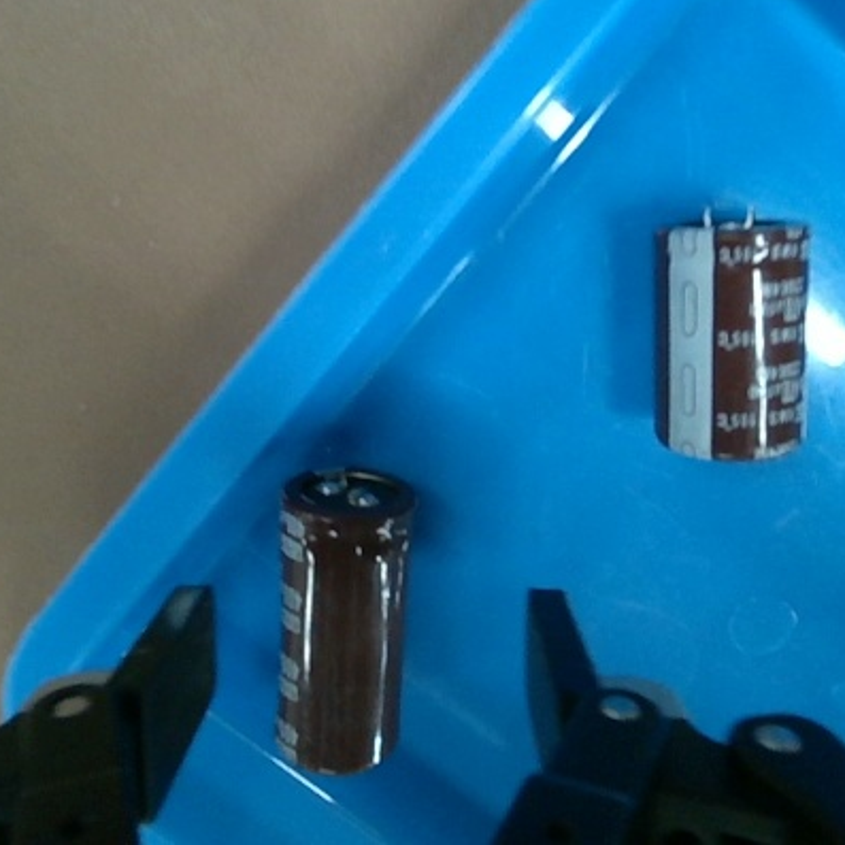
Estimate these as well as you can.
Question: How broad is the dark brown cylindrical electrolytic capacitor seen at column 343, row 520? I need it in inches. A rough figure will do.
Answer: About 1 in, judging by the image.

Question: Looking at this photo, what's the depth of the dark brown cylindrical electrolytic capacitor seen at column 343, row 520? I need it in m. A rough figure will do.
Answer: It's about 0.17 m away.

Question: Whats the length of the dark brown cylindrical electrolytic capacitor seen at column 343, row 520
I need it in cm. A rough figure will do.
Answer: Roughly 7 cm.

